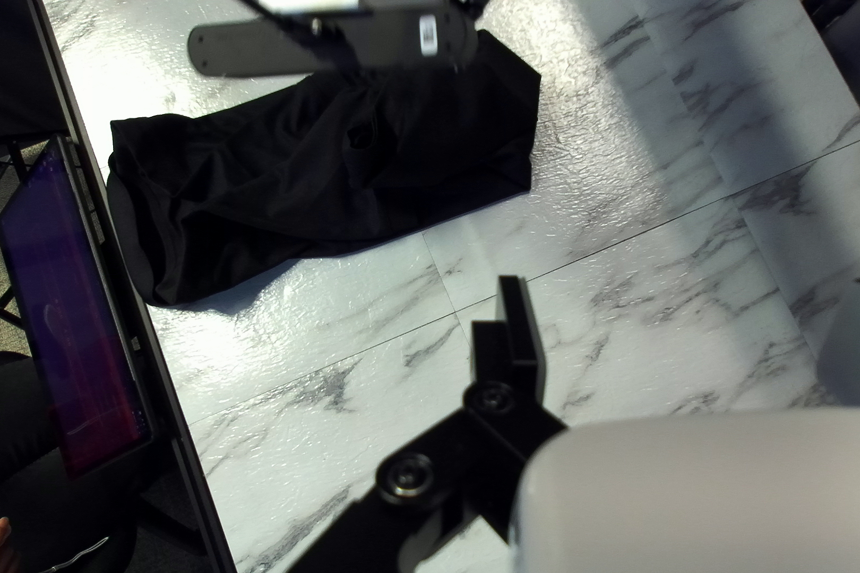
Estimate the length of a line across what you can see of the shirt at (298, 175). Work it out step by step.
True size ≈ 45.4 cm
Endpoints: (116, 220), (536, 117)
Size in pixels = √((536 - 116)² + (220 - 117)²) = 432 px
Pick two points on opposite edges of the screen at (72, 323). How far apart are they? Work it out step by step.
True size ≈ 34.0 cm
Endpoints: (29, 176), (112, 459)
Size in pixels = √((112 - 29)² + (459 - 176)²) = 295 px
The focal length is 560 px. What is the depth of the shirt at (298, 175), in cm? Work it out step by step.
Depth = focal length · true size / size in pixels = 560 · 45.4 / 432 = 58.9 cm
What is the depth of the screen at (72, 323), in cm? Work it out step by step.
Depth = focal length · true size / size in pixels = 560 · 34.0 / 295 = 64.5 cm
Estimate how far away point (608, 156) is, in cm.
58.5
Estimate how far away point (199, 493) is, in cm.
57.7
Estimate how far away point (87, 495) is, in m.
0.80
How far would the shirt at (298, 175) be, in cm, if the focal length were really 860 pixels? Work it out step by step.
Depth = focal length · true size / size in pixels = 860 · 45.4 / 432 = 90.4 cm
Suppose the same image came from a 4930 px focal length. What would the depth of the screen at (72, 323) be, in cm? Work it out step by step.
Depth = focal length · true size / size in pixels = 4930 · 34.0 / 295 = 568.2 cm
